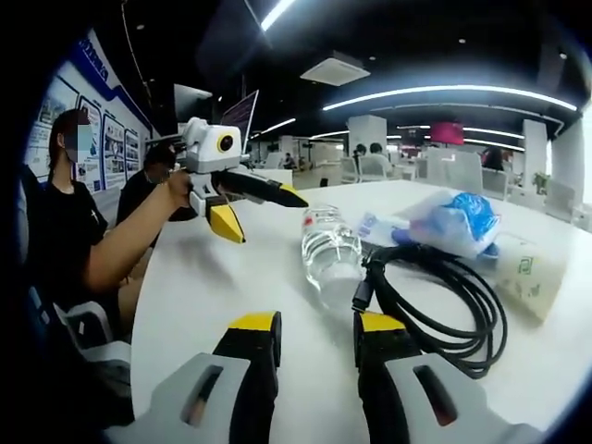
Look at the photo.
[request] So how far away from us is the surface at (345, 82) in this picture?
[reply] 308.0 centimeters
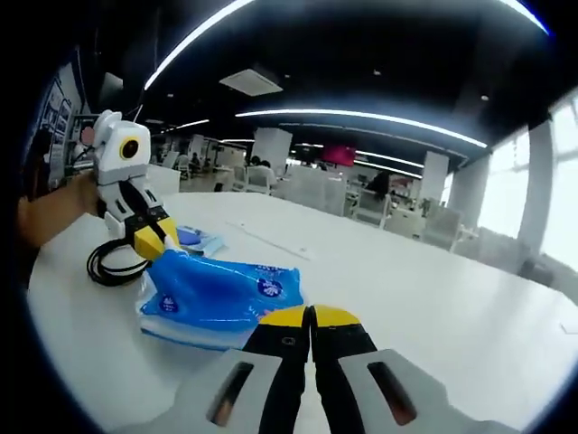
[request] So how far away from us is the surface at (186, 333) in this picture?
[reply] 14.7 centimeters
